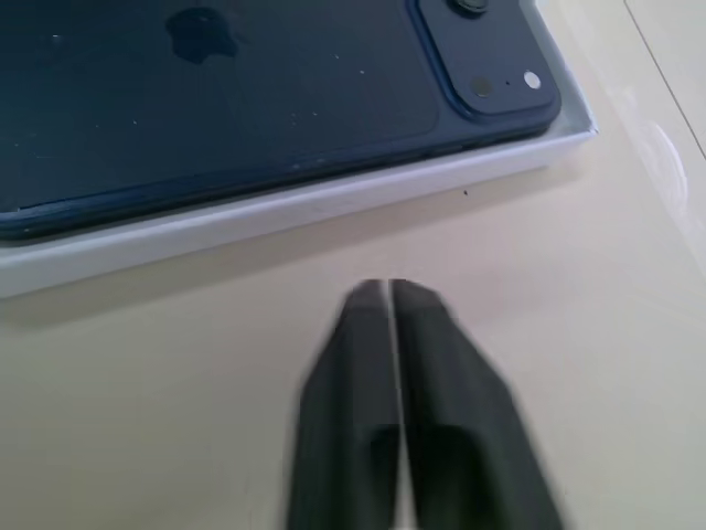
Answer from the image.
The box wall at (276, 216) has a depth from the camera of 11 centimetres.
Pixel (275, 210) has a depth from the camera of 11 centimetres.
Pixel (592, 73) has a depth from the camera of 19 centimetres.
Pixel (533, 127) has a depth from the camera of 14 centimetres.
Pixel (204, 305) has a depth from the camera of 11 centimetres.
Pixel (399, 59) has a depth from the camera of 13 centimetres.
